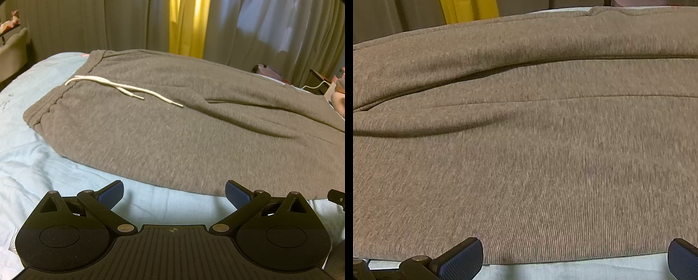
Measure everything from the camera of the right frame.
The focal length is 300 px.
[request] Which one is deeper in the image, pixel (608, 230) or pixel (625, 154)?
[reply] pixel (625, 154)
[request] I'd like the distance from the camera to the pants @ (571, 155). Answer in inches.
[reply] about 9.8 inches
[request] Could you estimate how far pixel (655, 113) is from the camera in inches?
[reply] about 10.9 inches
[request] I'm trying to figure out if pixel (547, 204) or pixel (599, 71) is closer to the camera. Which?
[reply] pixel (547, 204)
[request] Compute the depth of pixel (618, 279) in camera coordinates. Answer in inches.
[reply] about 6.9 inches
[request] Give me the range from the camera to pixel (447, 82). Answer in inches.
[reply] about 14.1 inches
